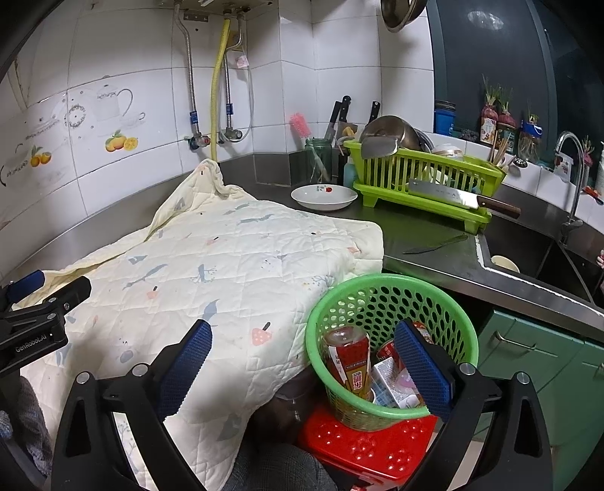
The scene depth at the surface at (123, 223) is 19 inches.
The direct distance between the surface at (351, 368) and the surface at (123, 223) works out to 25 inches.
Relative to the camera, the surface at (113, 168) sits at a depth of 17 inches.
The estimated distance from the surface at (113, 168) to the surface at (259, 175) is 21 inches.
The scene depth at the surface at (259, 175) is 33 inches.
In camera coordinates, the surface at (351, 368) has a depth of 12 inches.
By my estimate, the surface at (196, 361) is 3 inches from the camera.
